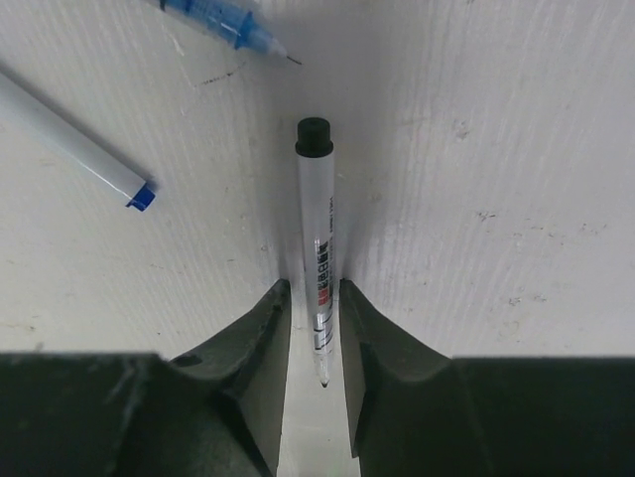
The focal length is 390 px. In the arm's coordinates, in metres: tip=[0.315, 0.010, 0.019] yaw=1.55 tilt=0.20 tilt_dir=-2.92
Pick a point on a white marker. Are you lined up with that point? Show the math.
White marker: pixel (314, 148)
Spot straight below the gripper: (315, 287)
Gap right in the picture ≈ 0.001 m
Gap up in the picture ≈ 0.062 m
Picture right, in the arm's axes = (cos(yaw), sin(yaw)) = (cos(1.55), sin(1.55)) = (0.021, 1.000)
Picture up, in the arm's axes = (-sin(yaw), cos(yaw)) = (-1.000, 0.021)
Move = gap right × picture right + gap up × picture up = 0.001 × (0.021, 1.000) + 0.062 × (-1.000, 0.021) = (-0.062, 0.002) m
Goal = tip + move = (0.315, 0.010) + (-0.062, 0.002) = (0.253, 0.012) m
Length of the move = √((-0.062)² + 0.002²) = 0.062 m
Lined up (within 0.02 m)? 0.062 ≥ 0.02, so no
